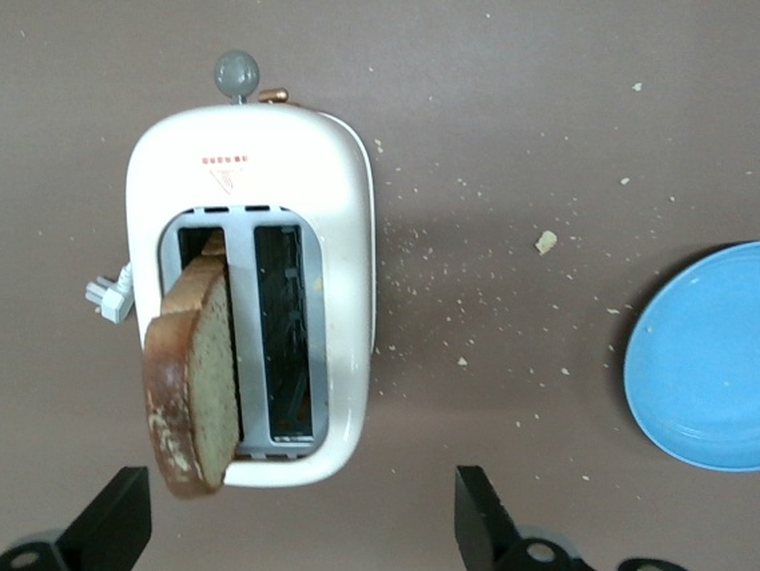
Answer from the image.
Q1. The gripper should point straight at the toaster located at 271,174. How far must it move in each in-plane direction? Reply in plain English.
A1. It needs 0.9 inches left and 4.2 inches up.

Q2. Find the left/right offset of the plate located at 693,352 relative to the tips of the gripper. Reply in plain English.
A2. Looks like 12.1 inches right.

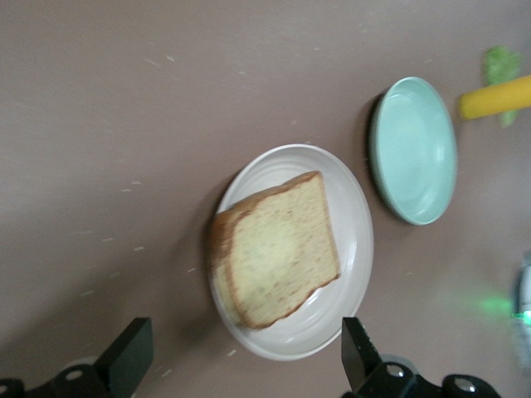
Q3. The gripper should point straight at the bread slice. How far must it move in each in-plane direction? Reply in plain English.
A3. It needs 0.6 inches right and 0.6 inches up.

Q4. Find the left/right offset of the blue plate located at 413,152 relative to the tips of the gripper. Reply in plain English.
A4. Looks like 8.7 inches right.

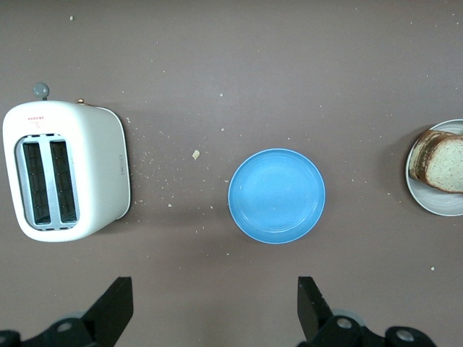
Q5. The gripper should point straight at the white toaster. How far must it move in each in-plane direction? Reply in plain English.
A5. It needs 10.0 inches left and 3.0 inches up.

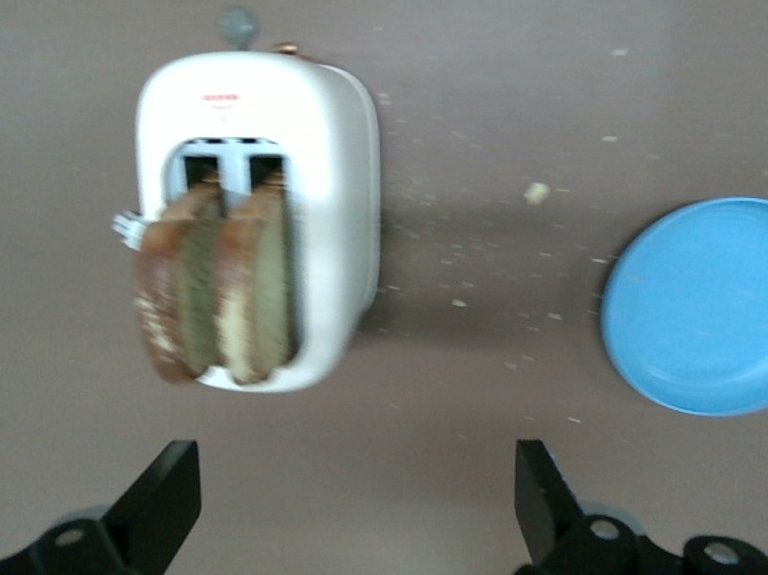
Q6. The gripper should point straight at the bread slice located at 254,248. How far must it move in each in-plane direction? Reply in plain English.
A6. It needs 2.4 inches left and 2.0 inches up.

